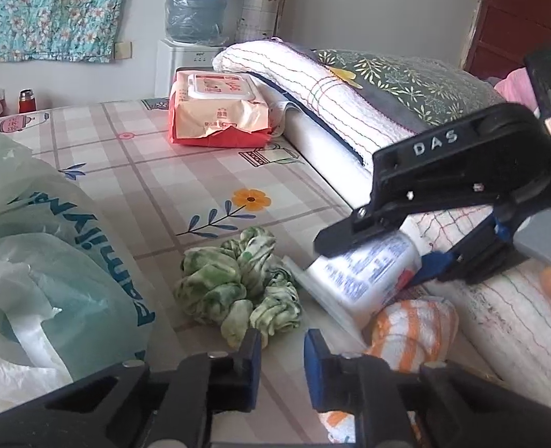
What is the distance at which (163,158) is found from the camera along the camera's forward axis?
397mm

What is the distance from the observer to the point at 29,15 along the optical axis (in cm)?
125.6

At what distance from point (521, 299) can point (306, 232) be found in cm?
18.3

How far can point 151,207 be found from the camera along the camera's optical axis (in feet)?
1.06

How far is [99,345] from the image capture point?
144 mm

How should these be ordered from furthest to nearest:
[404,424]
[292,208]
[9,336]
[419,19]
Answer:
1. [419,19]
2. [292,208]
3. [9,336]
4. [404,424]

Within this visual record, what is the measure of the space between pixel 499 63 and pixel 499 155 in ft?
8.64

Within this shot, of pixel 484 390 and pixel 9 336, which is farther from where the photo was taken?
pixel 9 336

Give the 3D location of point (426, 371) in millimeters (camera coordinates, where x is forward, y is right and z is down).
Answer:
(86, 38, 37)

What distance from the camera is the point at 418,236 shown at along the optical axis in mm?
302

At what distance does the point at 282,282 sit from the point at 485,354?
0.16 m

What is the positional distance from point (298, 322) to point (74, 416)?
178 millimetres

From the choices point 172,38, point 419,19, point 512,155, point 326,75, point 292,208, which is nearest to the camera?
point 512,155

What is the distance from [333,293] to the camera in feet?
0.69

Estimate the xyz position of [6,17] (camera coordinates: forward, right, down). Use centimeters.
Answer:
(120.4, -117.5, -92.5)

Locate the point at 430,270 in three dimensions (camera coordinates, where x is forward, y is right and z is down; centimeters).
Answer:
(23.2, 9.9, 2.9)

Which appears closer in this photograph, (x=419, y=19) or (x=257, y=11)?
(x=257, y=11)

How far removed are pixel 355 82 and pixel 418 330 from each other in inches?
13.97

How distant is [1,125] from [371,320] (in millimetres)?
512

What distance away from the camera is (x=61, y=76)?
4.945ft

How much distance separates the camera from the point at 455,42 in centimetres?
226.5

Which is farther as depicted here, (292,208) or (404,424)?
(292,208)

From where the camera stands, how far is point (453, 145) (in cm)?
15.4
